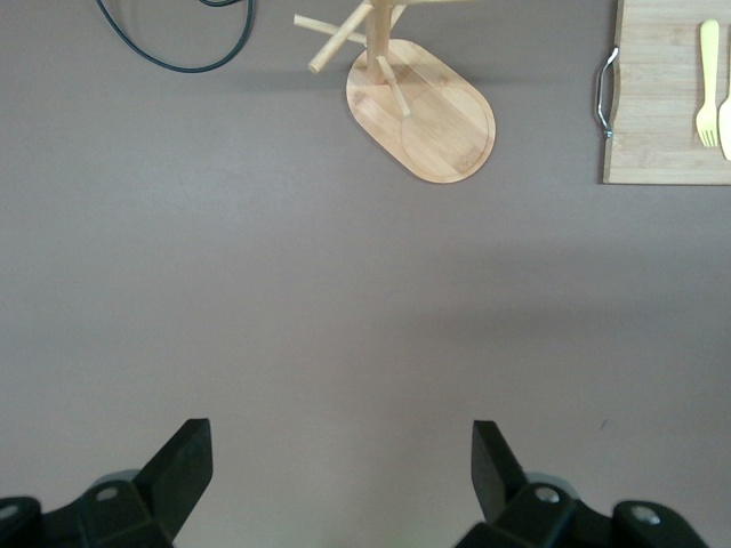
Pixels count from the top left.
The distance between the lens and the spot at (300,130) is 61cm.
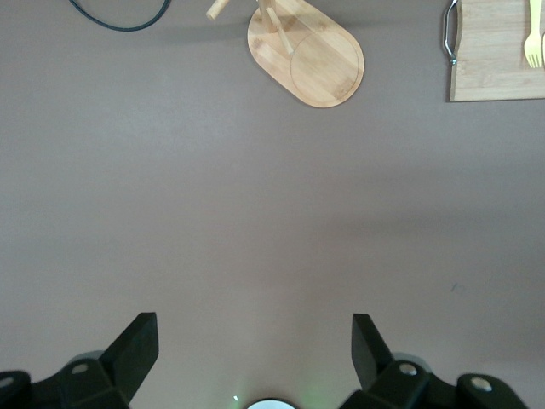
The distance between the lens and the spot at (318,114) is 60cm.
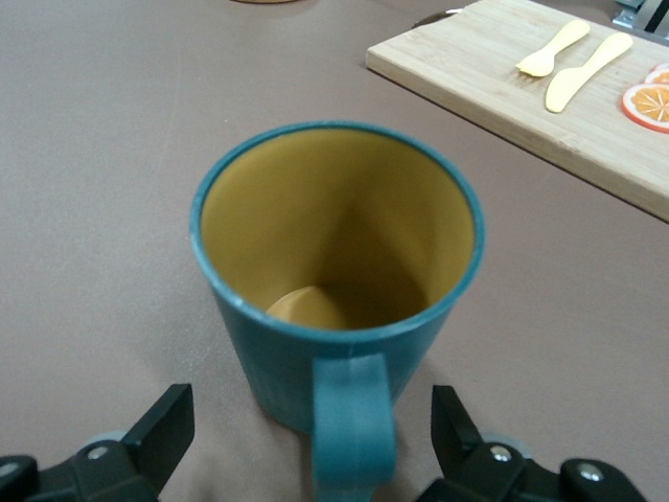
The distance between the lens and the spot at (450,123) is 32cm.
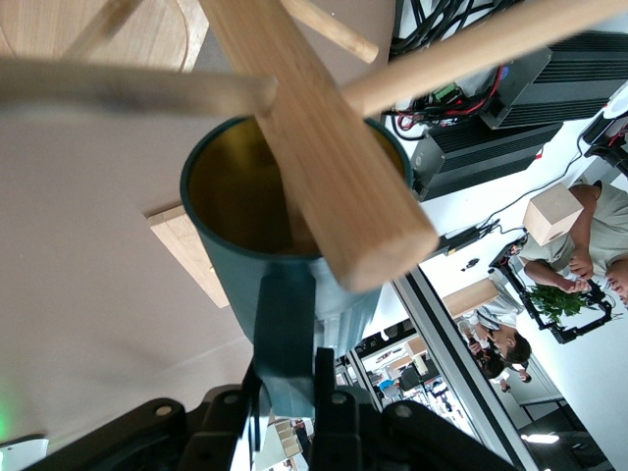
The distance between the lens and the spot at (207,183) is 14cm.
